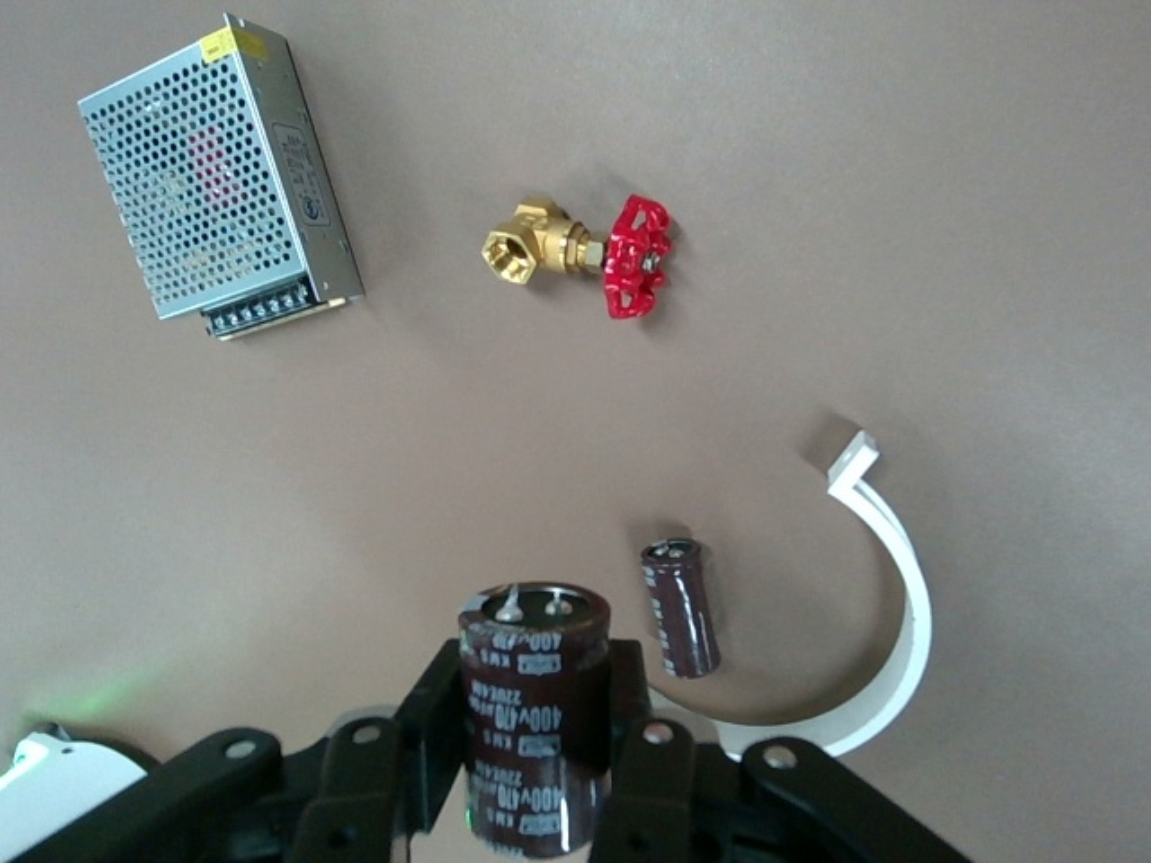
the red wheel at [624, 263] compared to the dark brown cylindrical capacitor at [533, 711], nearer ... The dark brown cylindrical capacitor
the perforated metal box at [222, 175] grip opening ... 11 centimeters
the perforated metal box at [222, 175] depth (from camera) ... 32 centimeters
